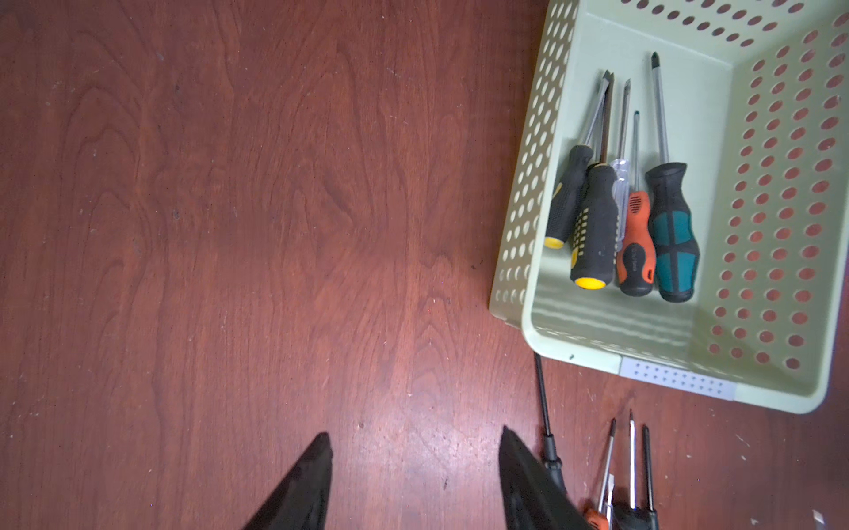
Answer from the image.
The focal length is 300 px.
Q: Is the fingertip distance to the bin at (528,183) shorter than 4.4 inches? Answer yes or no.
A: No
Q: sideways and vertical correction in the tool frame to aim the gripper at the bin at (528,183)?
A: 3.2 inches to the right, 1.6 inches up
